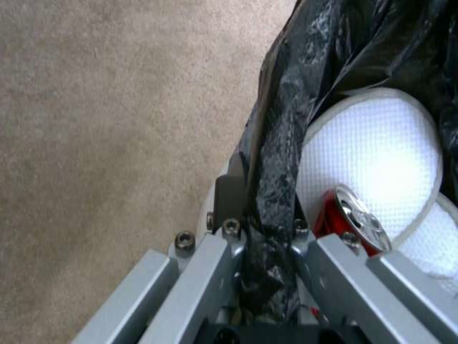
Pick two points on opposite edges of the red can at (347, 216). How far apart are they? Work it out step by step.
Actual size ≈ 4.8 cm
Endpoints: (322, 208), (383, 229)
Size in the image = √((383 − 322)² + (229 − 208)²) = 65 px
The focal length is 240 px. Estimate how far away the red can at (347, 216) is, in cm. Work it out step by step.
Depth = focal length × actual size / size in the image = 240 × 4.8 / 65 = 17.7 cm
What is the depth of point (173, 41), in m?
0.496
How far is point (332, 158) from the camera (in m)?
0.197
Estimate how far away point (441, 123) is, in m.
0.181
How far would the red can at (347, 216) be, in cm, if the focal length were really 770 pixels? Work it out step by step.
Depth = focal length × actual size / size in the image = 770 × 4.8 / 65 = 56.9 cm
